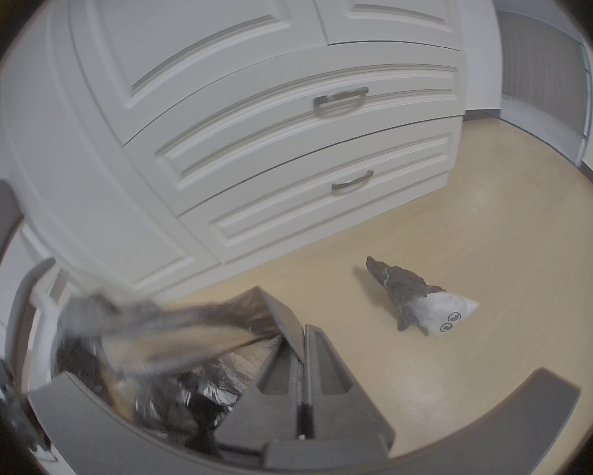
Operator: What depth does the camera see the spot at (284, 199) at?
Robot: Maybe 381 mm.
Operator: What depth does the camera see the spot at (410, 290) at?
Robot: Maybe 237 mm.
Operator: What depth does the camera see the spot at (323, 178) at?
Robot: Maybe 368 mm.
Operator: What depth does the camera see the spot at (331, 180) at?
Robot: Maybe 374 mm.
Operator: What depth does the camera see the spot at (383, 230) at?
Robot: Maybe 464 mm.
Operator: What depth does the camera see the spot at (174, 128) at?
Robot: Maybe 224 mm.
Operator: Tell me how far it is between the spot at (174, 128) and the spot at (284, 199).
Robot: Looks like 259 mm.
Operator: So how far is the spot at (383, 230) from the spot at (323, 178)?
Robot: I get 241 mm.
